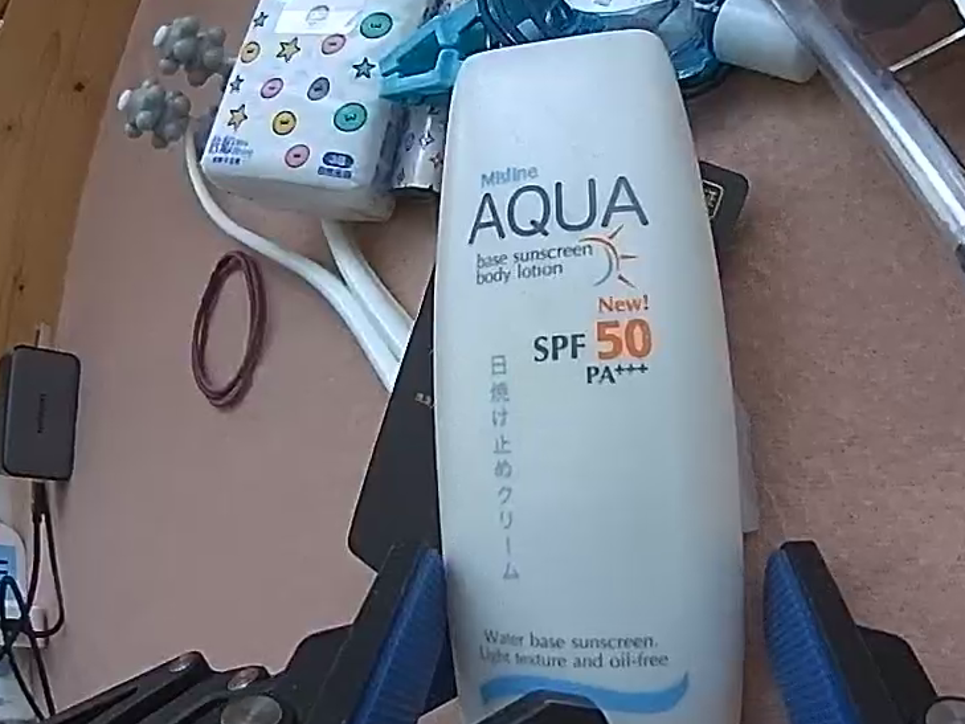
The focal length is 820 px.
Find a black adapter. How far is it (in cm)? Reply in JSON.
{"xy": [35, 379], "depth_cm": 34.2}
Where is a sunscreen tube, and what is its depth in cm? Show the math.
Location: (585, 414)
Opposite edges: (438, 484), (736, 466)
Span in pixels = sqrt((736 - 438)^2 + (484 - 466)^2) = 299 px
Actual span ≈ 4.3 cm
Distance = focal length * actual span / span in pixels = 820 * 4.3 / 299 = 11.8 cm
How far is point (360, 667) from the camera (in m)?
0.087
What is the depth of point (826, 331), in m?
0.125
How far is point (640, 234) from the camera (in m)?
0.114
